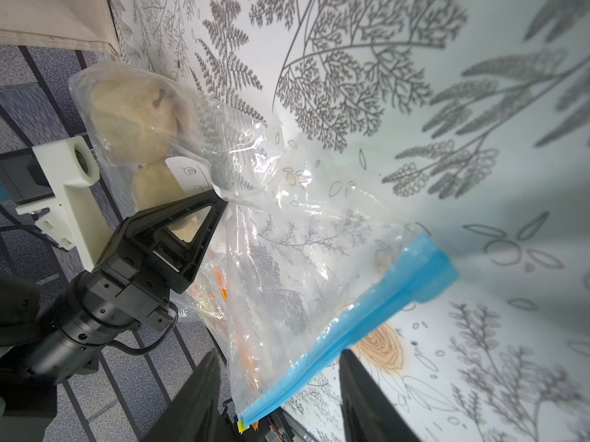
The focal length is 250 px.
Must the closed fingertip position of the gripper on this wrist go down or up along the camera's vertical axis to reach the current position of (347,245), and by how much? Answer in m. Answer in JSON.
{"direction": "up", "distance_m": 0.040}

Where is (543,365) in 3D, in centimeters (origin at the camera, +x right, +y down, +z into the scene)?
(7.5, 4.1, 8.1)

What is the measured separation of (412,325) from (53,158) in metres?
0.239

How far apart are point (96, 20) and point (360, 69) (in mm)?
374

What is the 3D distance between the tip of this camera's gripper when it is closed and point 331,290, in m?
0.066

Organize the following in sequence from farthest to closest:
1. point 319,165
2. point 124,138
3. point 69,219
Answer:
1. point 124,138
2. point 69,219
3. point 319,165

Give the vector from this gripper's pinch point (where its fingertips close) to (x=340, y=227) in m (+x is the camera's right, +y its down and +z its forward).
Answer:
(0.029, -0.048, 0.031)

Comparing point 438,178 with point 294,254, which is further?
point 294,254

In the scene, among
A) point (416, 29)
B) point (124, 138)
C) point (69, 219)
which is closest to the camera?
point (416, 29)

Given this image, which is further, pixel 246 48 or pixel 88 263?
pixel 88 263

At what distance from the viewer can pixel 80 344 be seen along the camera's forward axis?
0.193m

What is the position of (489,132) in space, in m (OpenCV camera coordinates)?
(0.050, -0.022, 0.069)

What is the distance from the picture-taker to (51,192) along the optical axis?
0.548 ft

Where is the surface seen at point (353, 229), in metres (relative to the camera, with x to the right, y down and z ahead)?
(0.027, 0.004, 0.120)

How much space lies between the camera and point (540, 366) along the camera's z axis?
0.082m

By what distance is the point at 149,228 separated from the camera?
0.630ft

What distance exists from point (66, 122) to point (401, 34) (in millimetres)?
844

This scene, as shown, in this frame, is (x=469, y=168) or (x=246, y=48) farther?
(x=246, y=48)

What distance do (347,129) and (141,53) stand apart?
0.909 feet

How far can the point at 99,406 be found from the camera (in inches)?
23.34

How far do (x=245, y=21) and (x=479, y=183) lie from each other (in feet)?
0.397

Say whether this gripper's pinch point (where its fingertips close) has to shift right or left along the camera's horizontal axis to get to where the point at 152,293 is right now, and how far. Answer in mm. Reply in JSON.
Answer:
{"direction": "left", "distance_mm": 102}

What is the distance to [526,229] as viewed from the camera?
71mm

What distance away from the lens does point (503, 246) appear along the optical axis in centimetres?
7.7

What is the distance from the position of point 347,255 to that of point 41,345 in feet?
0.823

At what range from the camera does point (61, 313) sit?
187mm

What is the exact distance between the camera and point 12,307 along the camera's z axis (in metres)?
0.166
